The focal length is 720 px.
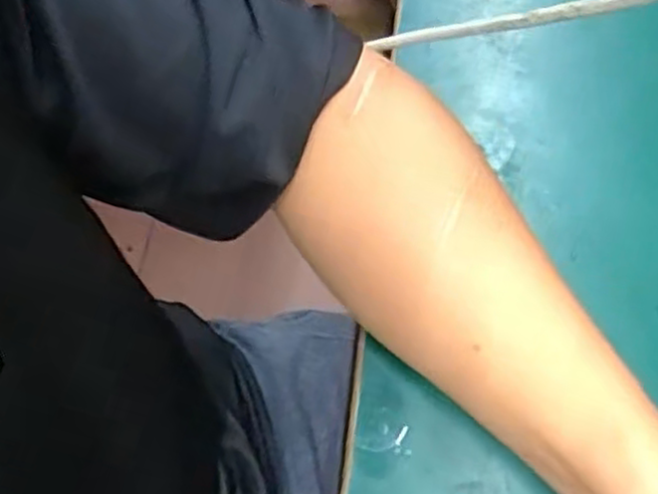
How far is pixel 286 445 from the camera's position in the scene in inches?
20.09

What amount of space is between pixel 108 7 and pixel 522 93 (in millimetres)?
245

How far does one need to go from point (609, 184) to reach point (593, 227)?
0.086ft

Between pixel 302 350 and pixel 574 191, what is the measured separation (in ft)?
0.84

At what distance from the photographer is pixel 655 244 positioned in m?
0.37

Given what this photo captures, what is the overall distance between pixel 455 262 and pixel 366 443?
107 mm

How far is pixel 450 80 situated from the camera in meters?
0.42

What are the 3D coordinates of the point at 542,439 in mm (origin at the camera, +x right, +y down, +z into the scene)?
(84, 74, 289)

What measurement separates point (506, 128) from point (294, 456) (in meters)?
0.26

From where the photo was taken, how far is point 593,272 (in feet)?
1.24

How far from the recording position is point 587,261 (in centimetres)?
38.0

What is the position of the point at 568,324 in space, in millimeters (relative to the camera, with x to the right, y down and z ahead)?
(98, 30, 292)

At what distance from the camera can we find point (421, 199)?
0.31 meters

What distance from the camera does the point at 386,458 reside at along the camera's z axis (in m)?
0.35

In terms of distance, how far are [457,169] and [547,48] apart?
142mm

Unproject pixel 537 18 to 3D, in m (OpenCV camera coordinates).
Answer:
(0.080, -0.088, 0.265)

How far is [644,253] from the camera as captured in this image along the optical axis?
37.3 centimetres

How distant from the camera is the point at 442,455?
346mm
